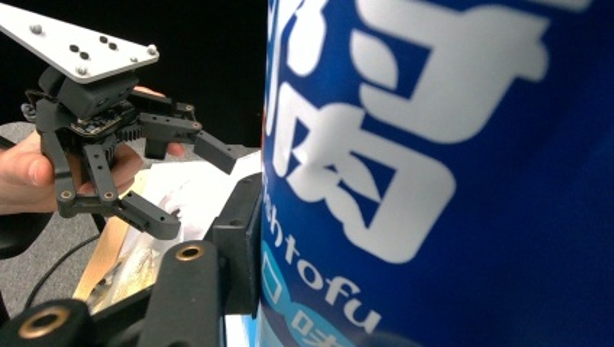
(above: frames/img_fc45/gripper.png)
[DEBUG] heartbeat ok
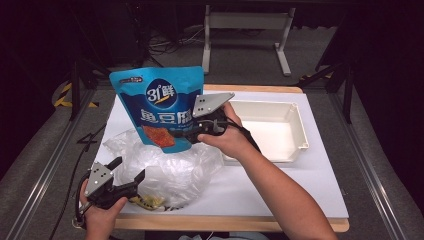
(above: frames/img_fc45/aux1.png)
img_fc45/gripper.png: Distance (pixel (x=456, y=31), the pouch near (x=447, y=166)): 1.7 cm.
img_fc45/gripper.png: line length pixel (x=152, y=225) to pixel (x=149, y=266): 3.1 cm.
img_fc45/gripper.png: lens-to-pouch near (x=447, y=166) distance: 4.3 cm.
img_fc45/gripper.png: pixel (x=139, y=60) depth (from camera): 22.6 cm.
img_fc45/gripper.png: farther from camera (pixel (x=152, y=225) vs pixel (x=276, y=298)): Pixel (x=152, y=225).
